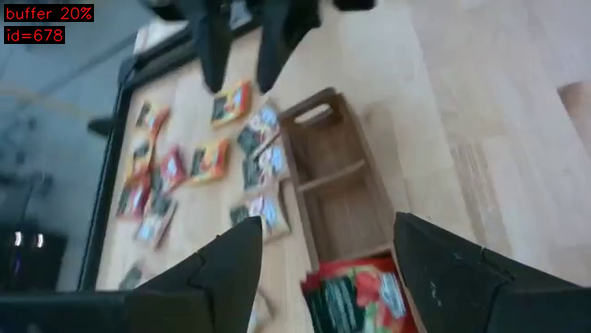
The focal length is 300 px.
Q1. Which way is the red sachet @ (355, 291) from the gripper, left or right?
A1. Right

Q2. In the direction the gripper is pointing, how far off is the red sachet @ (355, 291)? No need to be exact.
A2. 8 centimetres

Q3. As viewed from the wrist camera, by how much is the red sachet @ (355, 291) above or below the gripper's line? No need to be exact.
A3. 11 centimetres down

